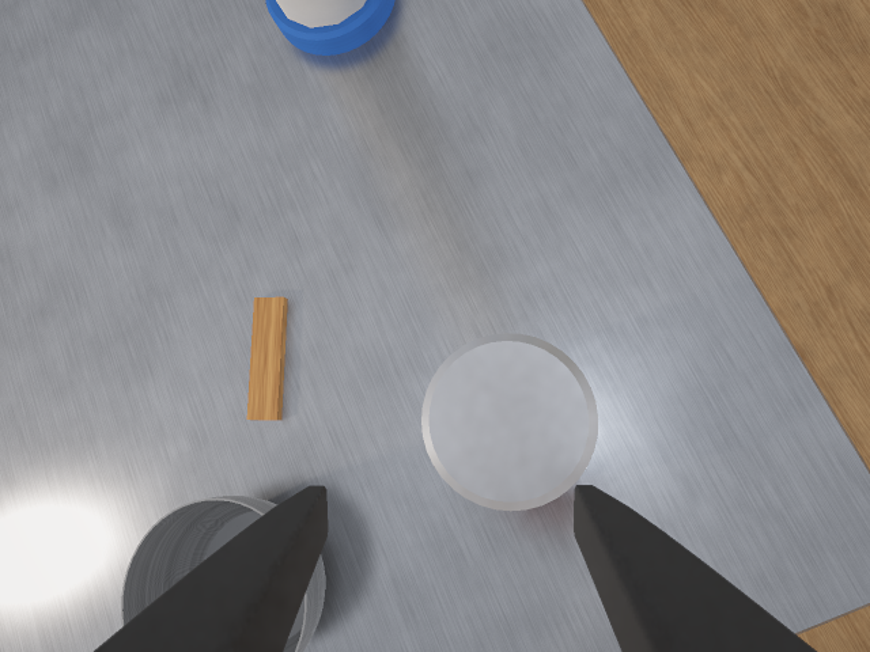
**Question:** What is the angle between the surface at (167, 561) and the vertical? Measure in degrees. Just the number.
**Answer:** 13

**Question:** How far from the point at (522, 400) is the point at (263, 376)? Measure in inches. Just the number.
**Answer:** 7.8

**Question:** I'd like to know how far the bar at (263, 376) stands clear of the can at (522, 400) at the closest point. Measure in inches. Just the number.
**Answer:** 4.4

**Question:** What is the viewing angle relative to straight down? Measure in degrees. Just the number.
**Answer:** 14

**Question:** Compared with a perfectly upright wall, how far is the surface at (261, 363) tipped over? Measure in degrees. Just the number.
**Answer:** 90

